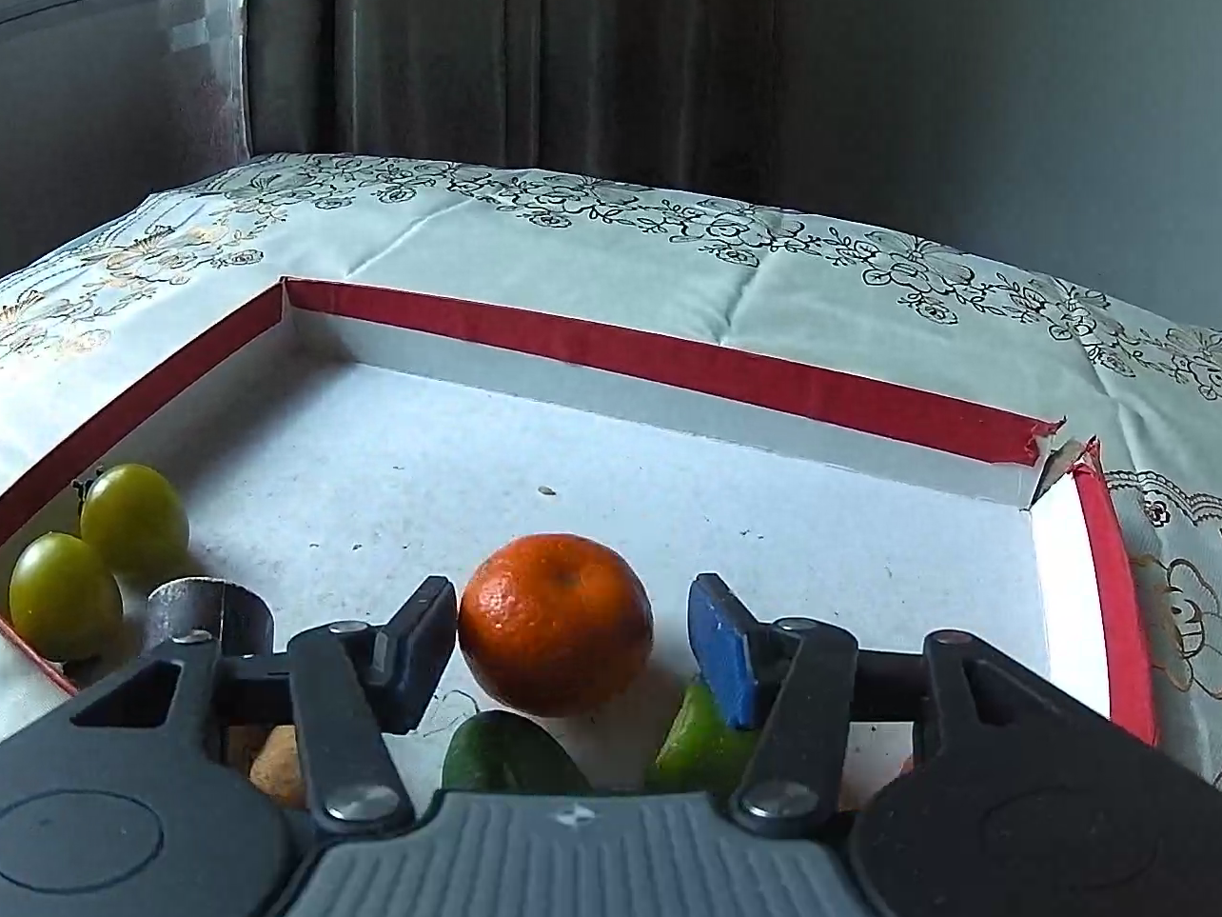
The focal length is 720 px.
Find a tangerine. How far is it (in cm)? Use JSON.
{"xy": [556, 619], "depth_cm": 12.5}
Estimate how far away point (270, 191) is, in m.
0.500
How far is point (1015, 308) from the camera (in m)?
0.373
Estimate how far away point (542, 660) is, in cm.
12.4
